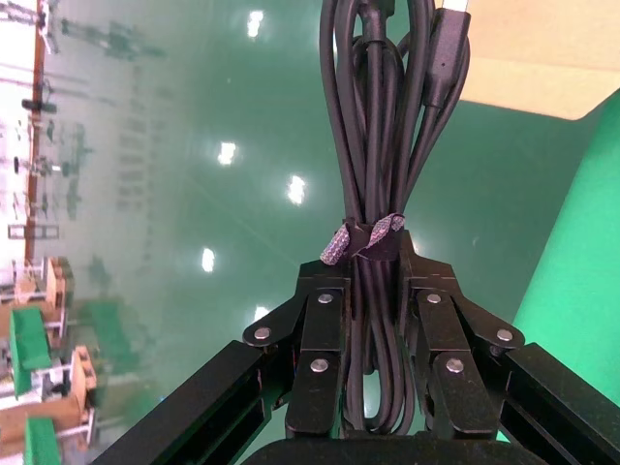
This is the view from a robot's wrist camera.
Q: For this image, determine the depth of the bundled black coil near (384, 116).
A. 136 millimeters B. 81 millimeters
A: A. 136 millimeters
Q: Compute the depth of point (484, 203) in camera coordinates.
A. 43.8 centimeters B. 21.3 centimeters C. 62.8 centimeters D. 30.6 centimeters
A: A. 43.8 centimeters
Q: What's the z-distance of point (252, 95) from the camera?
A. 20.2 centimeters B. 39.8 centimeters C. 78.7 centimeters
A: C. 78.7 centimeters
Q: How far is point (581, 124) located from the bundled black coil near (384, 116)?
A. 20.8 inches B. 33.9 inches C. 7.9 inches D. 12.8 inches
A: D. 12.8 inches
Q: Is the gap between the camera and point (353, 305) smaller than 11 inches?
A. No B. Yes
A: B. Yes
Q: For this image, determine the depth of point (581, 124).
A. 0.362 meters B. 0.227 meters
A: A. 0.362 meters
